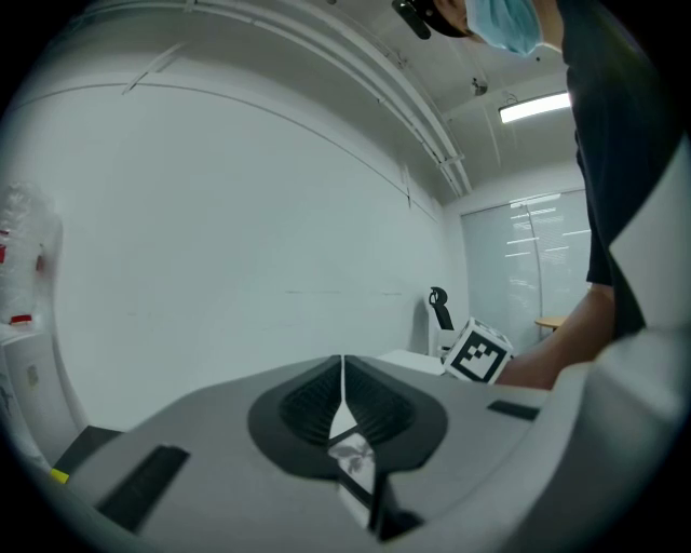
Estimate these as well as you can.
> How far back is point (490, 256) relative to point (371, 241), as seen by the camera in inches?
That's about 33.3 inches.
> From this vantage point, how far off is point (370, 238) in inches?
Estimated at 46.7 inches.
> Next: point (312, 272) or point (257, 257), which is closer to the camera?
The nearer one is point (257, 257).
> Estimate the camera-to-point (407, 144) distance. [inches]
Its depth is about 81.3 inches.
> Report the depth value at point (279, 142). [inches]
Approximately 30.1 inches.
